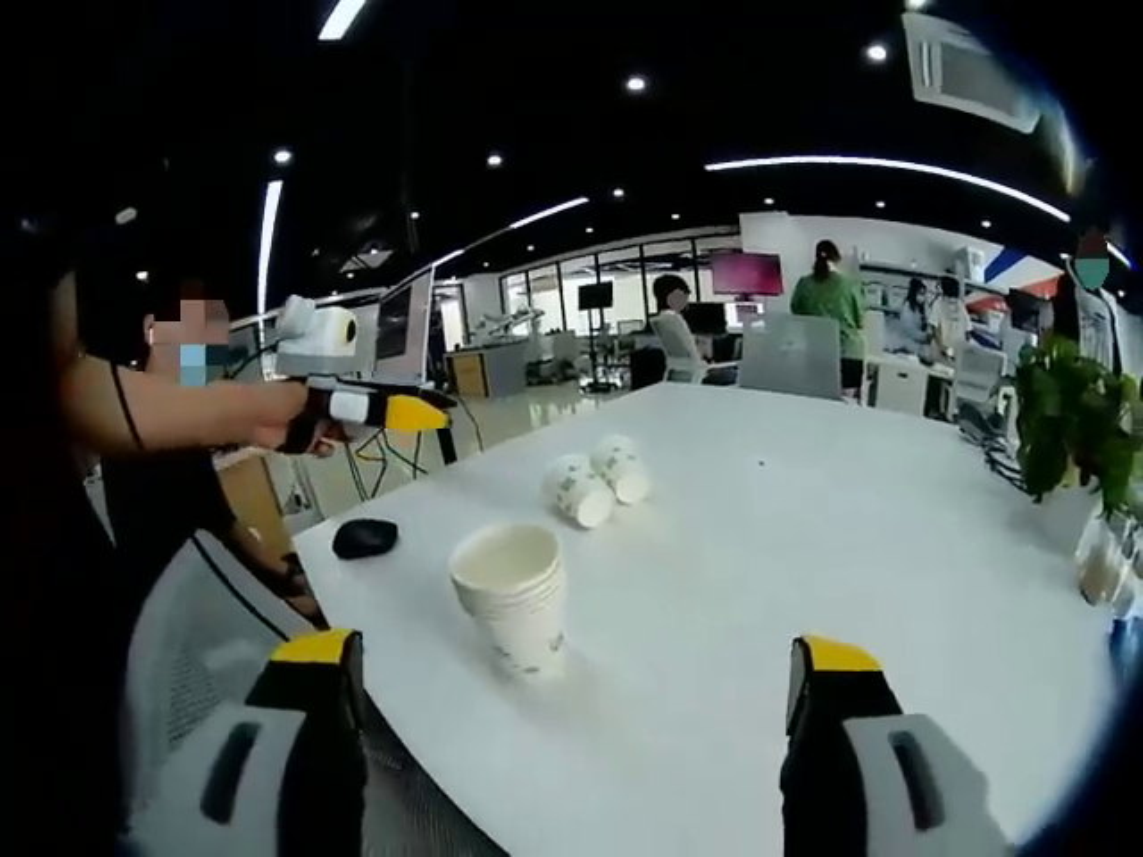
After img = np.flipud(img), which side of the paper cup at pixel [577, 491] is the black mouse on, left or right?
left
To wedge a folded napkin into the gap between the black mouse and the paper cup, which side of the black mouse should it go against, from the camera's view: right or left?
right
